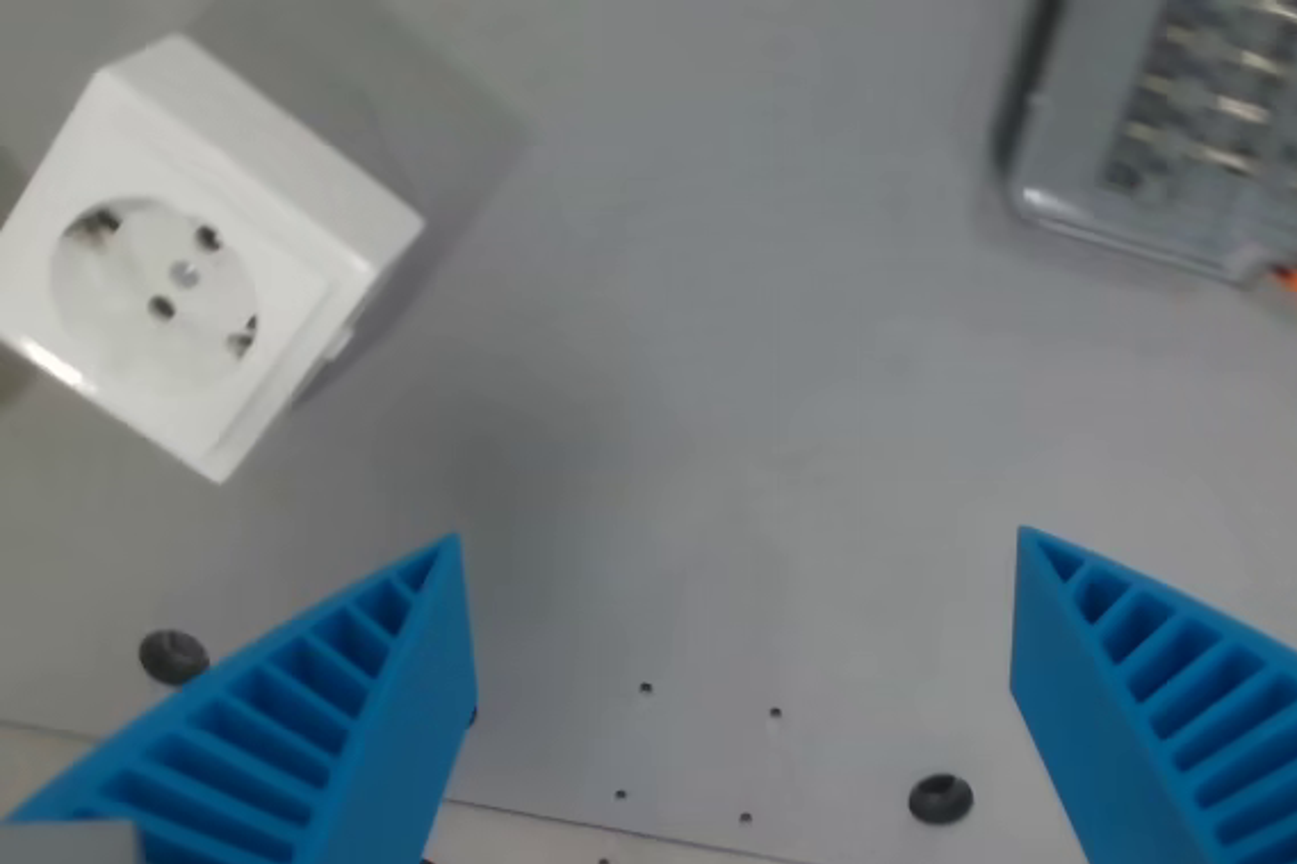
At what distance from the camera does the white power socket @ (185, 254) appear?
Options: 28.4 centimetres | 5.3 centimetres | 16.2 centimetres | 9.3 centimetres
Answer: 28.4 centimetres
